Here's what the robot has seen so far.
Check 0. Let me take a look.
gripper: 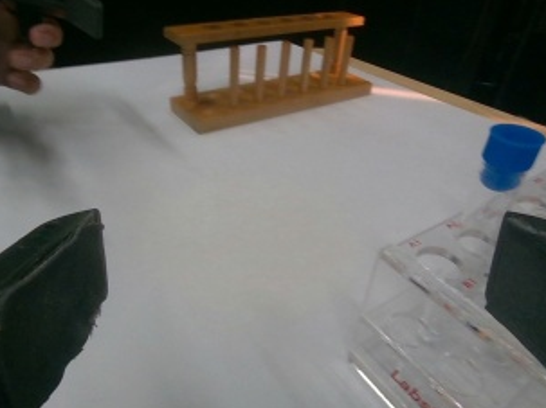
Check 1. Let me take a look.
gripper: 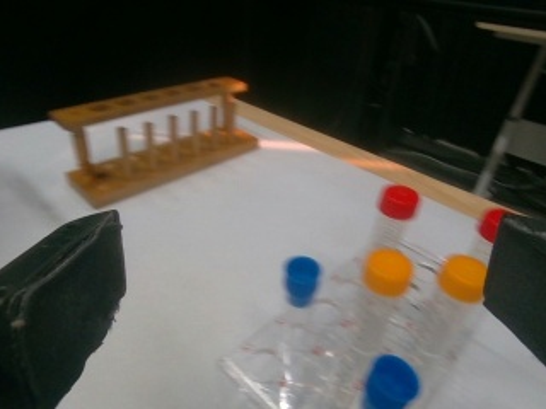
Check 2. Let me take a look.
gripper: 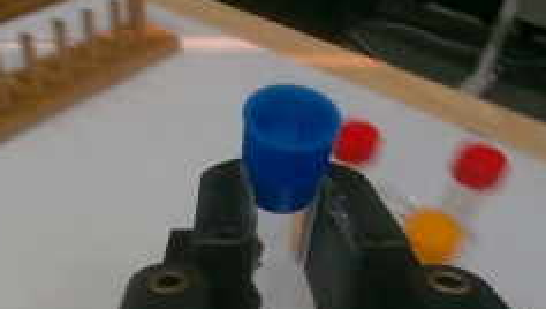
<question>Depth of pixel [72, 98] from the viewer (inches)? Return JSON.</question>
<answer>{"estimate_in": 16.8}</answer>
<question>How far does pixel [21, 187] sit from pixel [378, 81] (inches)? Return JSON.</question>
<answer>{"estimate_in": 14.6}</answer>
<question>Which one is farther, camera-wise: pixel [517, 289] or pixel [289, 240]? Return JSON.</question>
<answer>{"estimate": "pixel [517, 289]"}</answer>
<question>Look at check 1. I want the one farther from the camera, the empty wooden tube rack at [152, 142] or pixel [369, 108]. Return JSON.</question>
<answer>{"estimate": "pixel [369, 108]"}</answer>
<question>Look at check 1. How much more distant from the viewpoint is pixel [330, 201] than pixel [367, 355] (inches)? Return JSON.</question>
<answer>{"estimate_in": 9.5}</answer>
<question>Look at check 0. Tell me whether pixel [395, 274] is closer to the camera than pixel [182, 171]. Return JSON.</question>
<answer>{"estimate": true}</answer>
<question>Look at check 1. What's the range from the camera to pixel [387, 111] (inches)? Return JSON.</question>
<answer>{"estimate_in": 65.9}</answer>
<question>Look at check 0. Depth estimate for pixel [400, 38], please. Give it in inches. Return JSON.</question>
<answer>{"estimate_in": 58.9}</answer>
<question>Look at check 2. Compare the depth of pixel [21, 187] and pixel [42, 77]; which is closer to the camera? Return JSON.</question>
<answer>{"estimate": "pixel [21, 187]"}</answer>
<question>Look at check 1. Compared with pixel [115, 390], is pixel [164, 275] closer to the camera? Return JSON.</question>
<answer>{"estimate": false}</answer>
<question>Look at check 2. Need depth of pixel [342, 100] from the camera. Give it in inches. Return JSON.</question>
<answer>{"estimate_in": 18.8}</answer>
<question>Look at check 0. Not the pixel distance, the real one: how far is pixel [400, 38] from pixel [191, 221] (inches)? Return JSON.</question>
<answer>{"estimate_in": 58.6}</answer>
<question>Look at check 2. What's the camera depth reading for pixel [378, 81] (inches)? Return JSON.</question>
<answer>{"estimate_in": 21.7}</answer>
